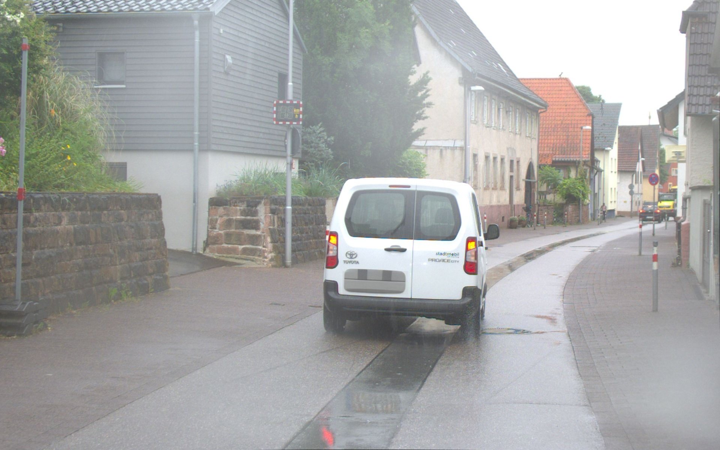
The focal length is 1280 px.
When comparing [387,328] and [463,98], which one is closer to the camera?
[387,328]

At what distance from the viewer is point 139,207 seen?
17930 millimetres

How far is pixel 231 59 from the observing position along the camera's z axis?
26.8 meters

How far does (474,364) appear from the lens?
13.6m

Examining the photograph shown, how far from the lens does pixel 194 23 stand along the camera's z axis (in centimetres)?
2652

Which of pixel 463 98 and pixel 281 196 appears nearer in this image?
pixel 281 196

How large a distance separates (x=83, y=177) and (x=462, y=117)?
39.6 m

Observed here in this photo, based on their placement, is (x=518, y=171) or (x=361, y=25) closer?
(x=361, y=25)

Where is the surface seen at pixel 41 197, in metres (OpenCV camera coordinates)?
(-3.58, -0.26, 14.55)

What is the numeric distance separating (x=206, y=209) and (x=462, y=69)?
3100cm

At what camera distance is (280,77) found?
30.3m

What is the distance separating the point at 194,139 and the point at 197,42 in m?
1.99

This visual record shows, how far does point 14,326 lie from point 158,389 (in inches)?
126

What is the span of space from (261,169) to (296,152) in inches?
162

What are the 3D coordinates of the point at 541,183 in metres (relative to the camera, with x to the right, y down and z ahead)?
(10.83, -2.14, 75.51)

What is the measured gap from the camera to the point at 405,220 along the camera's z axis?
13.8 meters

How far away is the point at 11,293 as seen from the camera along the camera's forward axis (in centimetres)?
1341

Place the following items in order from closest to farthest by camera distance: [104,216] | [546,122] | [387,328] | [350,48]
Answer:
[387,328] < [104,216] < [350,48] < [546,122]

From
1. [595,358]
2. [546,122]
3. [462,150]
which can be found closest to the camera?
[595,358]

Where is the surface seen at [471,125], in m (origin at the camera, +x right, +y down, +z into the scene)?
(4.95, -4.08, 55.82)

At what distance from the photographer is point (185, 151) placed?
26.8m

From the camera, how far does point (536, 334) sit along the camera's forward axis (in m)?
15.4

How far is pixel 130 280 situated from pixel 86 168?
163cm
